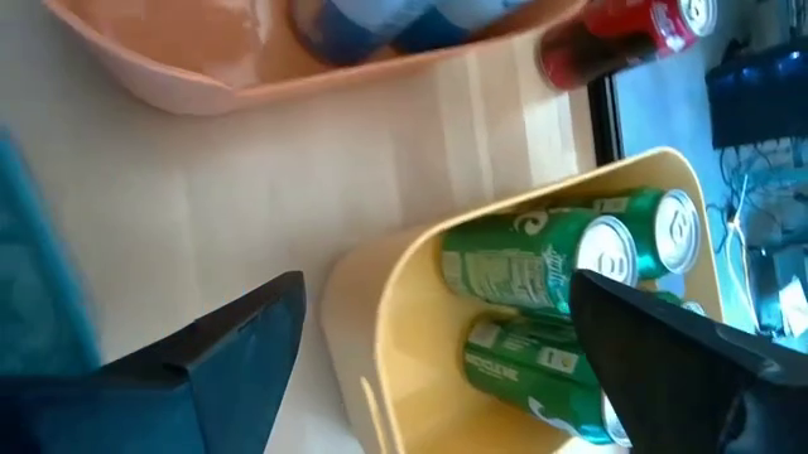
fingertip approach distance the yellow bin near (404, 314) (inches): 6.4
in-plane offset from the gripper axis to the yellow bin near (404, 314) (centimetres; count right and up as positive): [-1.0, -10.9]
